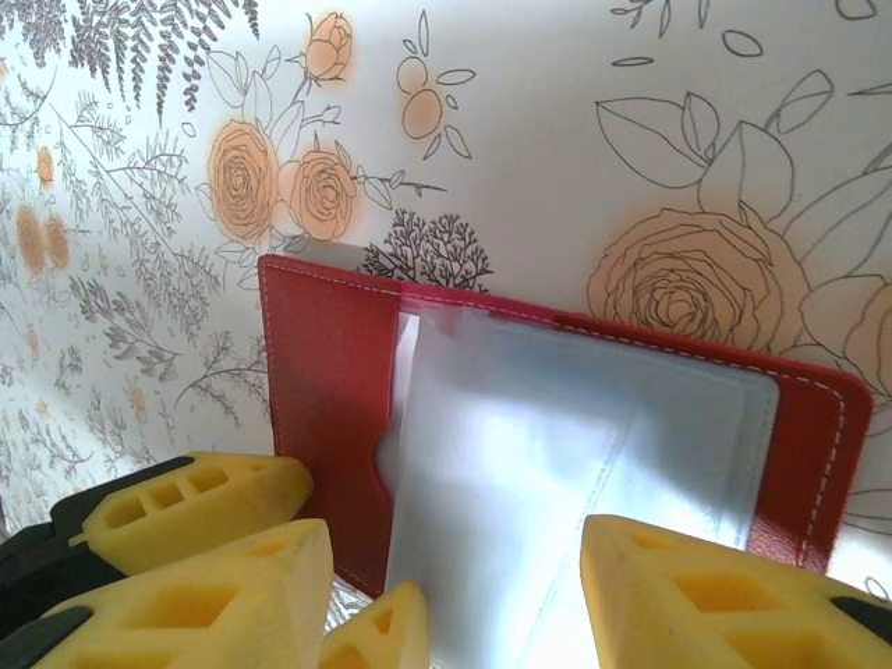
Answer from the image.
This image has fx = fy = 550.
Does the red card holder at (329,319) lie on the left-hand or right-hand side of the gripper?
Looks like left.

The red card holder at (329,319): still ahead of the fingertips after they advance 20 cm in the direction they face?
No

